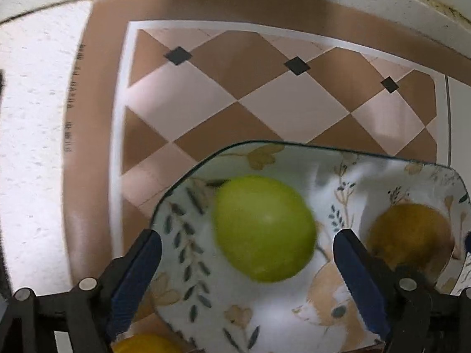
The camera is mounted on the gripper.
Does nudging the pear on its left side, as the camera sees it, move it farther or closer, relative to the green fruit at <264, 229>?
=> Farther.
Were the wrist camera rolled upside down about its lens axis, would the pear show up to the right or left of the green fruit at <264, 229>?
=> Left.
